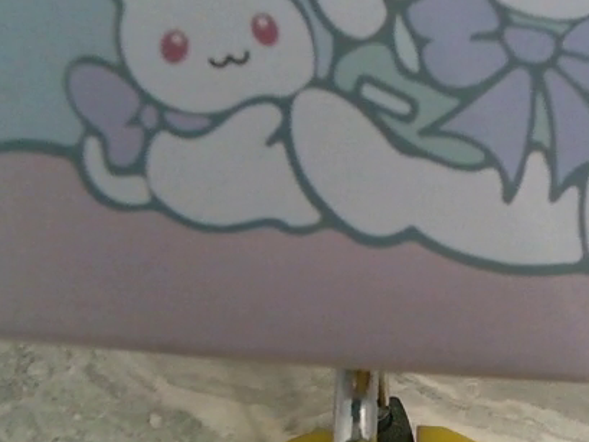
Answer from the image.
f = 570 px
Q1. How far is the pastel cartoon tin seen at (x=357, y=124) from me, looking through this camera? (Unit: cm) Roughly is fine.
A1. about 5 centimeters

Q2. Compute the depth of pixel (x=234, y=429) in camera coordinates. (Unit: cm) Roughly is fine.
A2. about 12 centimeters

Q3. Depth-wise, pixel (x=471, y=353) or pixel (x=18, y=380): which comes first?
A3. pixel (x=471, y=353)

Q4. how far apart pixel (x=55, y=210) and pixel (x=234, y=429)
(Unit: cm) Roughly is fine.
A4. about 8 centimeters

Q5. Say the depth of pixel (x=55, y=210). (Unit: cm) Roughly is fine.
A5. about 5 centimeters

